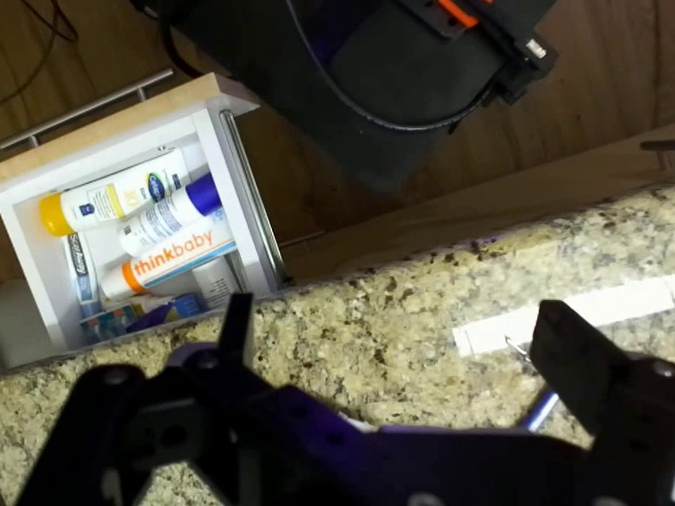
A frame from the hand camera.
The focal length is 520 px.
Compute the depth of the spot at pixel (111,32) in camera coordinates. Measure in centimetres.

Along the camera's viewing axis, the spot at pixel (111,32) is 129 cm out.

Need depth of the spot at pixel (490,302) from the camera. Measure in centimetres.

In camera coordinates, the spot at pixel (490,302) has a depth of 38 cm.

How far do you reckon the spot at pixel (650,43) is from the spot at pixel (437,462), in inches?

In the real scene, the spot at pixel (650,43) and the spot at pixel (437,462) are separated by 53 in, point to point.

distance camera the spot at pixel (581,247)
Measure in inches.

From where the picture was taken, the spot at pixel (581,247) is about 14 in away.

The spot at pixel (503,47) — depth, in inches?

From the lens, the spot at pixel (503,47) is about 18 in away.

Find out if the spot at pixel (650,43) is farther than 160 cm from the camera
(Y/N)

N

